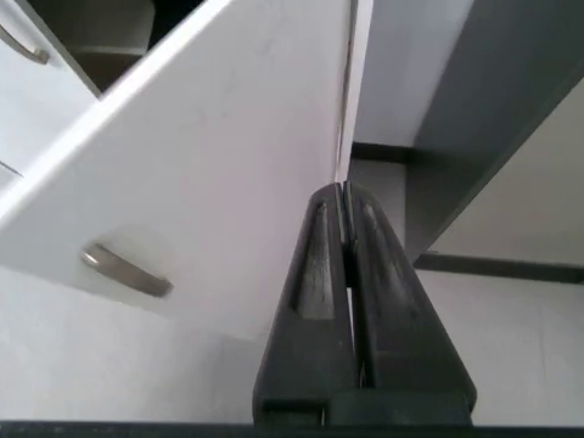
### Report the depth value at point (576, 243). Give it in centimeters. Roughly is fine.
~69 centimetres

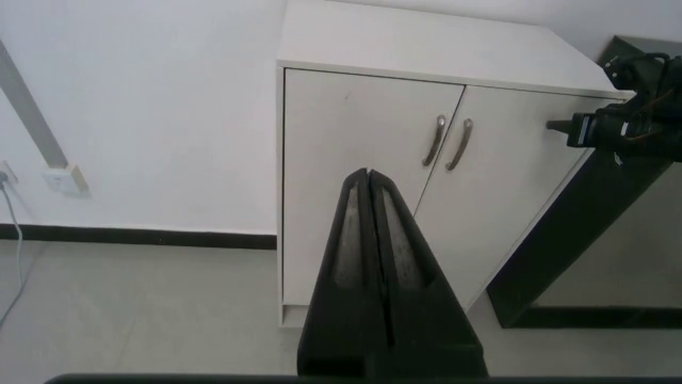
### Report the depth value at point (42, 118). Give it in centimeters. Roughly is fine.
~89 centimetres

